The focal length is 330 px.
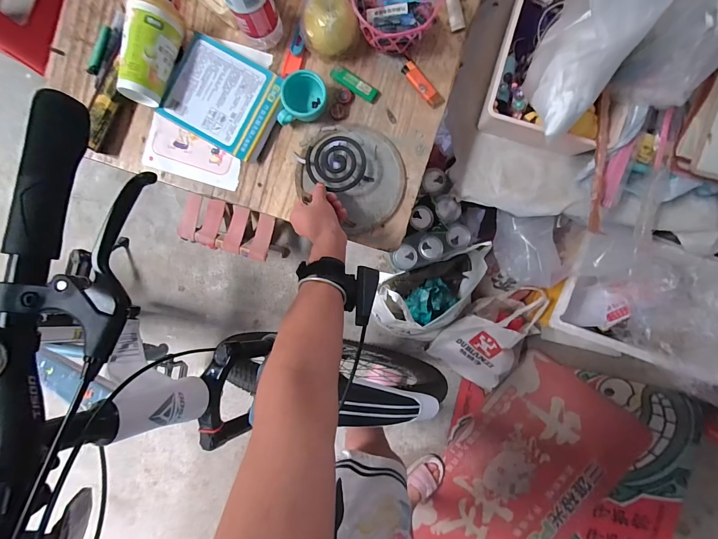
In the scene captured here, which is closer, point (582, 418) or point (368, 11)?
point (368, 11)

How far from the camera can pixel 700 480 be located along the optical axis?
3.405ft

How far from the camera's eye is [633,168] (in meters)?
0.575

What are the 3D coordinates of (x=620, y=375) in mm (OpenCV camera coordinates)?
(819, 331, 1039)

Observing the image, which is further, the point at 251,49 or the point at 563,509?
the point at 563,509

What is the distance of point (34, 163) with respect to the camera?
0.768ft

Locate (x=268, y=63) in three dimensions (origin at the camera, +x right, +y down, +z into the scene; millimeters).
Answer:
(-148, -335, 541)

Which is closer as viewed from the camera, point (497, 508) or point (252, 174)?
point (252, 174)

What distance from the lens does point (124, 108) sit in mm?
540

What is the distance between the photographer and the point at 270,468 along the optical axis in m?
0.189

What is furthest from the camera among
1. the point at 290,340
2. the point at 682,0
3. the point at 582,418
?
the point at 582,418

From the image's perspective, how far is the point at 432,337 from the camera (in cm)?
99.1

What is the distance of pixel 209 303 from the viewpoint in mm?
1078

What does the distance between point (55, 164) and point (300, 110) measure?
36.3 cm

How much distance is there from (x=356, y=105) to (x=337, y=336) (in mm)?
397

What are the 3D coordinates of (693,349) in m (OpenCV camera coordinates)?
(0.807, 0.193, 0.801)

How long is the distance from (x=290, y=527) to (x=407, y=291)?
25.79 inches

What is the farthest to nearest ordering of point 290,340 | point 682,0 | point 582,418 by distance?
point 582,418 → point 682,0 → point 290,340

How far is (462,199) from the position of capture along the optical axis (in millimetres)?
681

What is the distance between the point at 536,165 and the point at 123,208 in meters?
0.692

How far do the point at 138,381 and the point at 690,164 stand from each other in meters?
0.875

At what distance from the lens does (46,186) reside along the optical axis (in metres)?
0.235

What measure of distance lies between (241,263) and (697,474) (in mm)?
1584
